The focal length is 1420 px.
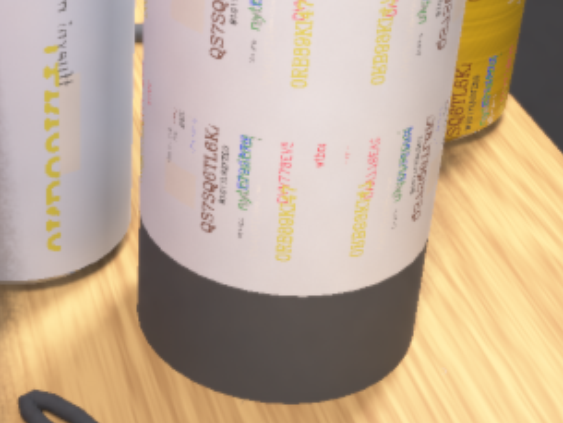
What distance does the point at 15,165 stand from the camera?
0.425 m

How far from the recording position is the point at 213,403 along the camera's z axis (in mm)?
419

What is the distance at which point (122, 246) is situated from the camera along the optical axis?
480 mm

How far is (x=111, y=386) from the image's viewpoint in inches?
16.59

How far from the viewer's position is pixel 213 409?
16.44 inches

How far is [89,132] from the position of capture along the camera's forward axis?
0.432m

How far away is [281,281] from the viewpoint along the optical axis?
1.301 ft

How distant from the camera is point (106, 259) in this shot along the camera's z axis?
473mm

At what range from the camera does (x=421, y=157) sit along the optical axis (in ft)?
1.293

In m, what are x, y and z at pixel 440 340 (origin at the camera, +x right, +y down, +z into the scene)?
(0.049, 0.040, 0.452)
